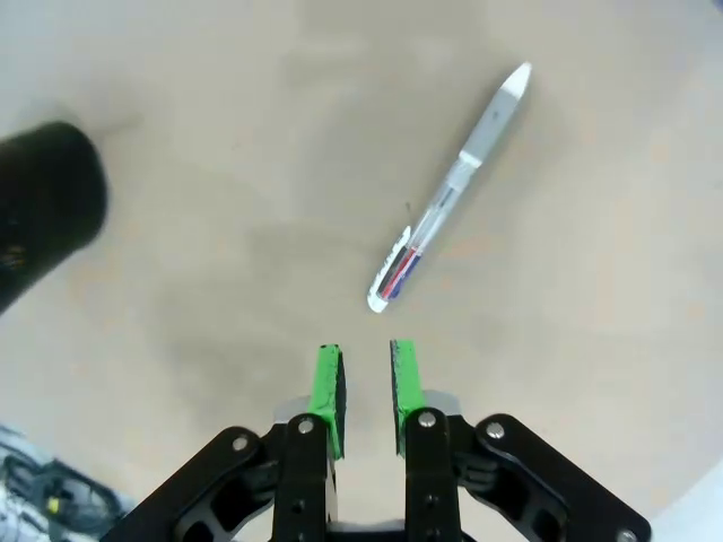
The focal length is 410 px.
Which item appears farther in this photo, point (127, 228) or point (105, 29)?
point (127, 228)

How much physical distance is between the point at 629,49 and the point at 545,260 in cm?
12.3

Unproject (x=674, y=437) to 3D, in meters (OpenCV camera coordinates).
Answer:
(0.287, 0.143, 0.279)

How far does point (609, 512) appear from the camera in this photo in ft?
0.208

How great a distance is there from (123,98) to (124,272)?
0.100m

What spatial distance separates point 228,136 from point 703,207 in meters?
0.270

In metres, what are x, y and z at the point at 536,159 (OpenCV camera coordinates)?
(0.084, -0.059, 0.180)

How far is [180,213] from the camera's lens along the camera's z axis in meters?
0.198

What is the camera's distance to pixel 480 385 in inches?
9.63

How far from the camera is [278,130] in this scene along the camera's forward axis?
17.8cm

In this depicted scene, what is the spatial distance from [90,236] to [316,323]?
139mm

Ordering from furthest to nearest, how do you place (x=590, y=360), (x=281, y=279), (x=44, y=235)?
1. (x=590, y=360)
2. (x=281, y=279)
3. (x=44, y=235)

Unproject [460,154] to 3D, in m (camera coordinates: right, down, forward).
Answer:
(0.044, -0.058, 0.176)

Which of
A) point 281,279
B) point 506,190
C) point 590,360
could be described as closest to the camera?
point 506,190

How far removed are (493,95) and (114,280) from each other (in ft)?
0.755

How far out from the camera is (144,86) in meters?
0.166

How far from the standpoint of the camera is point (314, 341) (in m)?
0.231

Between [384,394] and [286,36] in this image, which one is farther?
[384,394]

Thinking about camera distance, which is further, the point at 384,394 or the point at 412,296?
the point at 384,394

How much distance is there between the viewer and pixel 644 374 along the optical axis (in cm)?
24.1

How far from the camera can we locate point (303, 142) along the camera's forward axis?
0.181 meters

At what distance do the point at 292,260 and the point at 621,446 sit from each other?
305 mm

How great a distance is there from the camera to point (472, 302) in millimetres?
217
